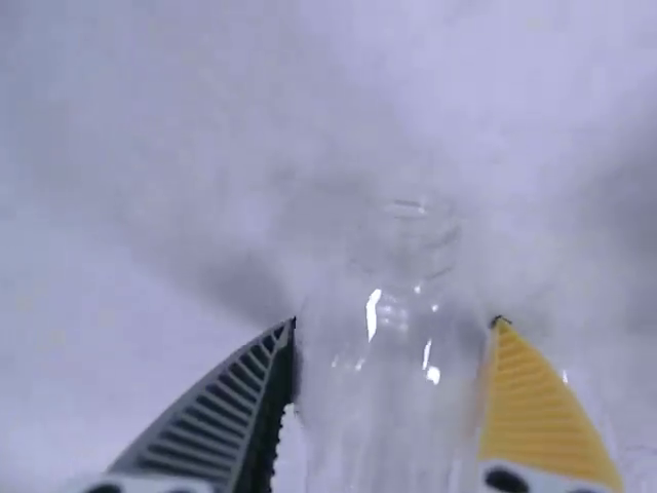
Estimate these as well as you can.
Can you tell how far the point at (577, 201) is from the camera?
Approx. 4.4 inches

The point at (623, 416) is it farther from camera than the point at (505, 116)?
Yes

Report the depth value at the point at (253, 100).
Approx. 4.1 inches

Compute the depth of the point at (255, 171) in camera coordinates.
Approx. 4.4 inches

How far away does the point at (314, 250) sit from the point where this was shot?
Approx. 4.7 inches

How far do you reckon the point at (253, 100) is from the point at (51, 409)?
Approx. 4.6 inches

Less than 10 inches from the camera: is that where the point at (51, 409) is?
Yes

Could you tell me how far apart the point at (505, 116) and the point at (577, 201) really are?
Approx. 1.1 inches

